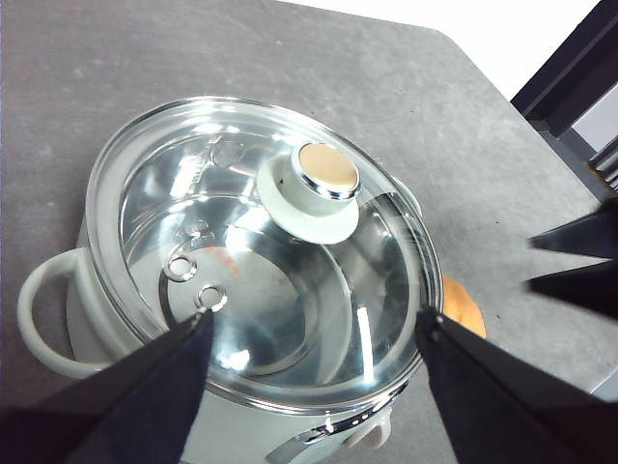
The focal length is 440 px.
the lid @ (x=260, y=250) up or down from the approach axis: Down.
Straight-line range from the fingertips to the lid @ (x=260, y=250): 29.1 cm.
